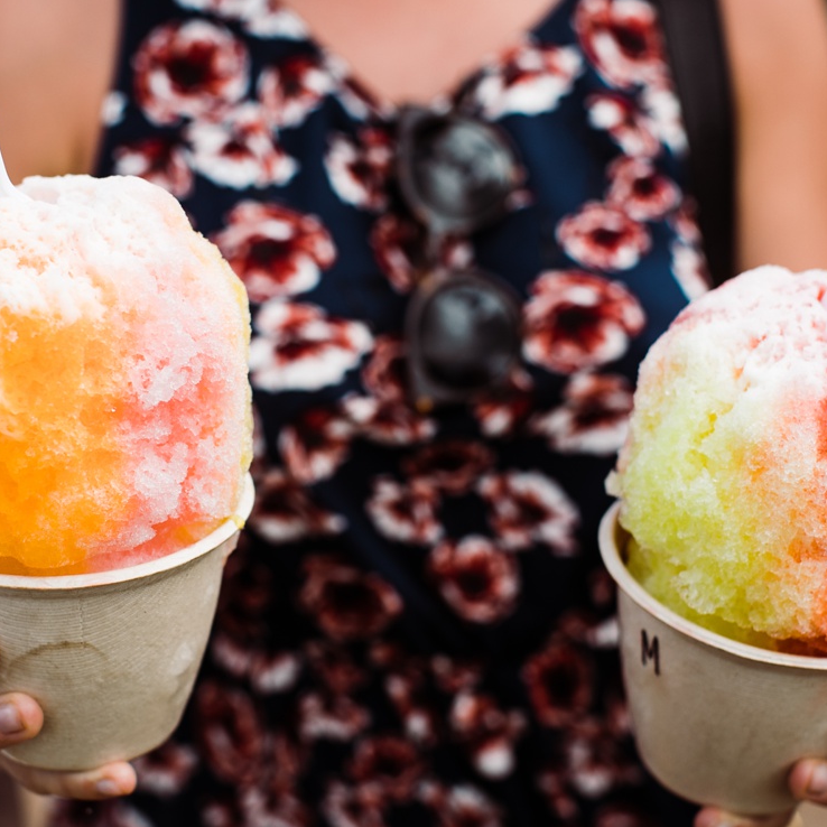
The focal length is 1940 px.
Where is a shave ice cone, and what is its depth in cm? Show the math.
Pixel: (57, 444)
Edges: (17, 193), (118, 756)
Apparent size = √((118 - 17)² + (756 - 193)²) = 572 px
Physical size ≈ 17.3 cm
Depth = focal length · physical size / apparent size = 1940 · 17.3 / 572 = 58.7 cm
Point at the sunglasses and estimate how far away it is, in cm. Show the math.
Pixel: (457, 298)
Edges: (451, 113), (461, 399)
Apparent size = √((461 - 451)² + (399 - 113)²) = 286 px
Physical size ≈ 11.6 cm
Depth = focal length · physical size / apparent size = 1940 · 11.6 / 286 = 78.7 cm
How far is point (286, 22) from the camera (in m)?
0.821
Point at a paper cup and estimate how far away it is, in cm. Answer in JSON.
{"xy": [89, 644], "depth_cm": 60.8}
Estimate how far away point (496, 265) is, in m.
0.807
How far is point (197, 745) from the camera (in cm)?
87.1
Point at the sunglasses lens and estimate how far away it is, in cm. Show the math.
Pixel: (467, 335)
Edges: (464, 392), (472, 277)
Apparent size = √((472 - 464)² + (392 - 277)²) = 115 px
Physical size ≈ 4.7 cm
Depth = focal length · physical size / apparent size = 1940 · 4.7 / 115 = 79.3 cm
